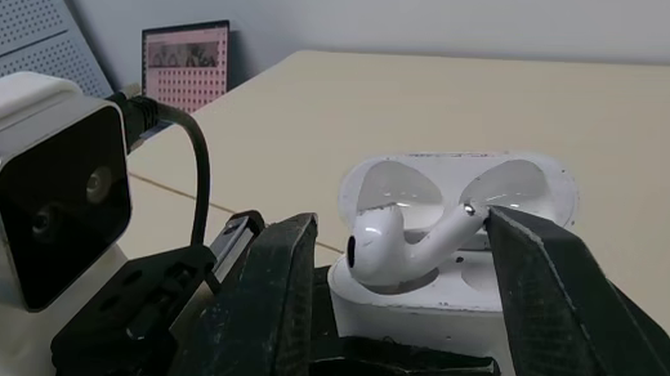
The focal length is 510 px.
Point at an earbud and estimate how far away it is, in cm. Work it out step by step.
Location: (382, 259)
Edges: (347, 248), (465, 242)
Span in the image = sqrt((465 - 347)**2 + (248 - 242)**2) = 118 px
Actual span ~ 2.5 cm
Depth = focal length * actual span / span in the image = 510 * 2.5 / 118 = 10.8 cm
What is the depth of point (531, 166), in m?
0.107
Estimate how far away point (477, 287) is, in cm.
10.2
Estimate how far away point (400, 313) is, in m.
0.101
